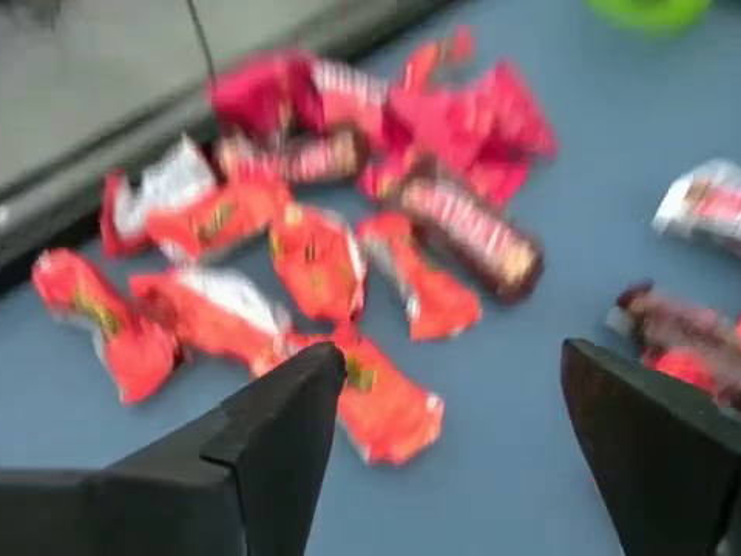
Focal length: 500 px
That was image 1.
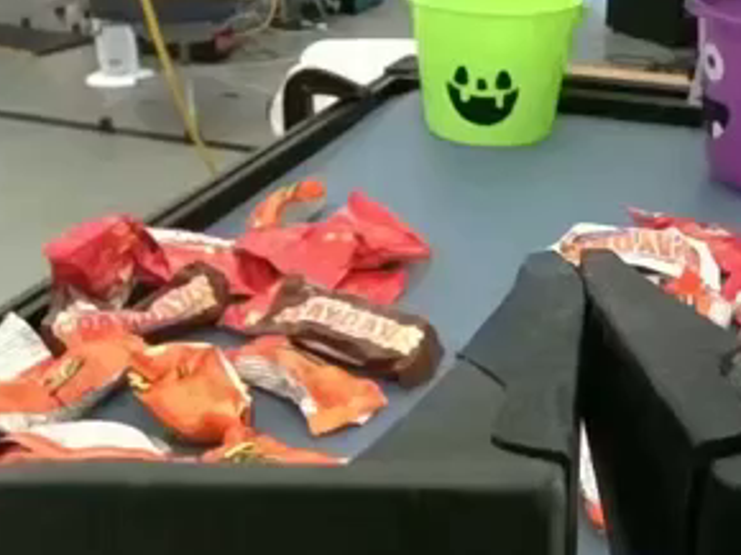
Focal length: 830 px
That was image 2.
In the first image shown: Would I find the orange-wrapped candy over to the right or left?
Left.
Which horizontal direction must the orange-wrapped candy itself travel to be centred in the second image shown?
Right.
